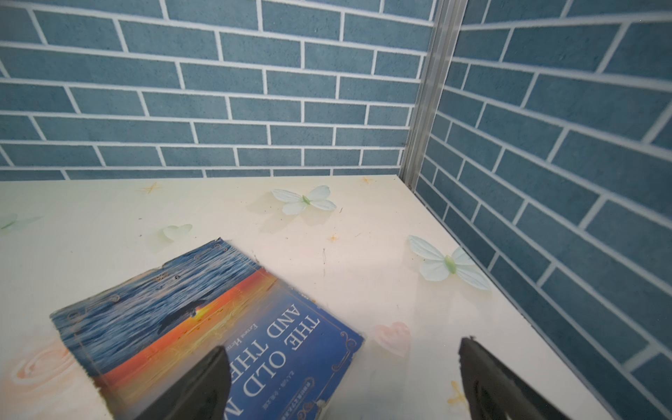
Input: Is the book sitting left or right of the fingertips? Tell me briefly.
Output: Left for the book.
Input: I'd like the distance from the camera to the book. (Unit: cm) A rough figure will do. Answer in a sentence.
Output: The depth is 19 centimetres.
